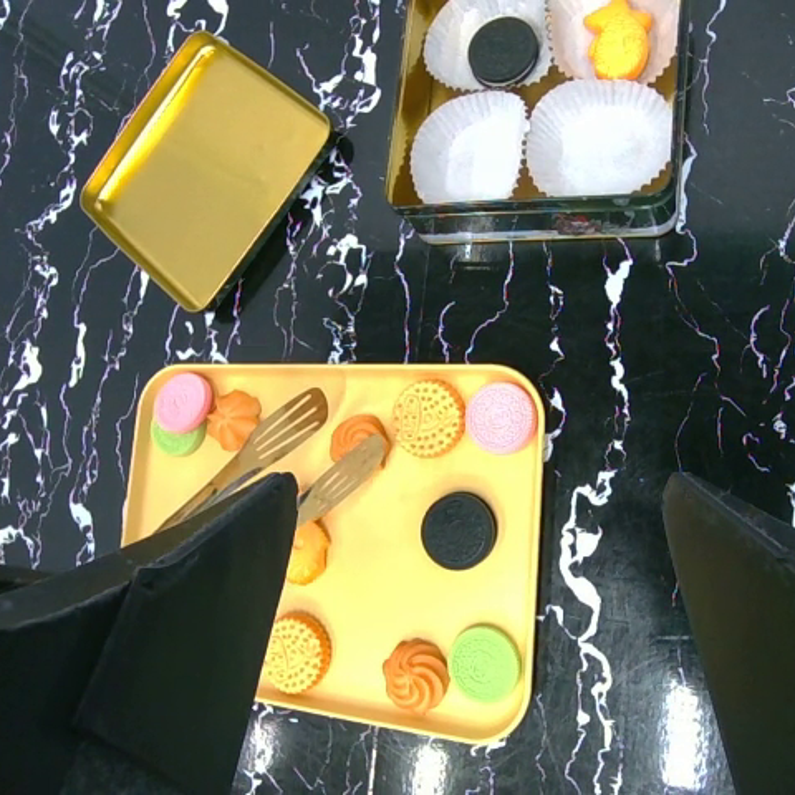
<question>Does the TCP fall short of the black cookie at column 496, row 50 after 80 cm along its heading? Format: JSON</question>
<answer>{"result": false}</answer>
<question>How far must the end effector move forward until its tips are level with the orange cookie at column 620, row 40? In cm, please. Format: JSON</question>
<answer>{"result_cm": 33.7}</answer>
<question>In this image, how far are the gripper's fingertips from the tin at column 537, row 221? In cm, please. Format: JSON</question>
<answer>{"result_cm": 27.0}</answer>
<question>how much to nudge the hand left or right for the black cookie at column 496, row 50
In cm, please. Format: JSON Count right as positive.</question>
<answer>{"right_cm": 1.0}</answer>
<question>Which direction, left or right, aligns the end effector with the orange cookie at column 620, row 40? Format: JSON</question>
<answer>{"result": "right"}</answer>
